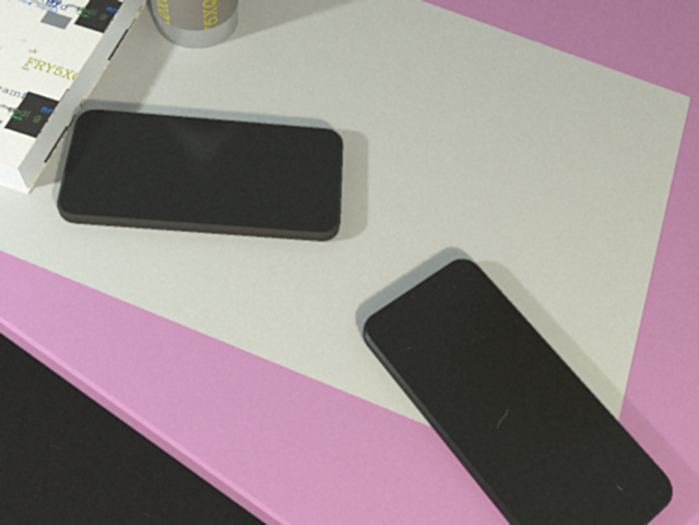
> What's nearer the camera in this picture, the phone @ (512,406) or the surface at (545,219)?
the phone @ (512,406)
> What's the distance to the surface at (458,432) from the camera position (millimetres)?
approx. 370 mm
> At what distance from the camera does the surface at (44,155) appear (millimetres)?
approx. 423 mm
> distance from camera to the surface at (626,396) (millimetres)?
approx. 396 mm
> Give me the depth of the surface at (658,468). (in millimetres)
approx. 371 mm
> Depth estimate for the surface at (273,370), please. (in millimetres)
approx. 384 mm
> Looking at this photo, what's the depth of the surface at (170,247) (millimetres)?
approx. 409 mm
